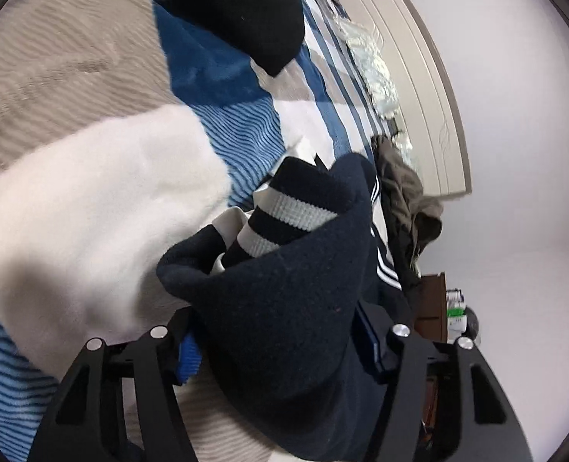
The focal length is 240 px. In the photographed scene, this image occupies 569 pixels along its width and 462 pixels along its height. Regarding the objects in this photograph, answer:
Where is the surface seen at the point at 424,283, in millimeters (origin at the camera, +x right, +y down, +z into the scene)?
(923, 348, 1334)

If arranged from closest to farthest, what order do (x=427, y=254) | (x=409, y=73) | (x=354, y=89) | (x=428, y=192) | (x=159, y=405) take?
1. (x=159, y=405)
2. (x=354, y=89)
3. (x=409, y=73)
4. (x=428, y=192)
5. (x=427, y=254)

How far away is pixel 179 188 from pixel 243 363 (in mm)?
105

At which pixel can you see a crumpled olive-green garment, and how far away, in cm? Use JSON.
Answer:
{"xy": [404, 188], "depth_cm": 77.8}

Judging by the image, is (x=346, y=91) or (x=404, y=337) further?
(x=346, y=91)

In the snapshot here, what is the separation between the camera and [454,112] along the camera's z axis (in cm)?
119.9

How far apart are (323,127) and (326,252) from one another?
1.230 ft

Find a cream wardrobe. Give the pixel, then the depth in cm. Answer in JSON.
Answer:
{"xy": [427, 96], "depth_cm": 122.9}

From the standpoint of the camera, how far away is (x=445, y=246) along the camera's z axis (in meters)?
1.758

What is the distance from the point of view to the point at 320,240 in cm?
7.3

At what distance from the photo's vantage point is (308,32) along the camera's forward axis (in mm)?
489

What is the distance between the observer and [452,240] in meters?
1.702

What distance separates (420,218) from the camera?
0.736 m

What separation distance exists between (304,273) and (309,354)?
0.106ft

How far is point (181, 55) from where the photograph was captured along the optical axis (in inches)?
5.58

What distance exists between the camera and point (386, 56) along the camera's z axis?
1190mm

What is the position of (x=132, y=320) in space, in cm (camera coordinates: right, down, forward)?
(-7.8, 4.6, 9.6)

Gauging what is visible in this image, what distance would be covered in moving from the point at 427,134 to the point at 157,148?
5.894 ft

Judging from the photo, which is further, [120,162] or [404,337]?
[120,162]

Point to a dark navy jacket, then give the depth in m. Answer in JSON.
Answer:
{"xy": [288, 288], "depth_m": 0.070}
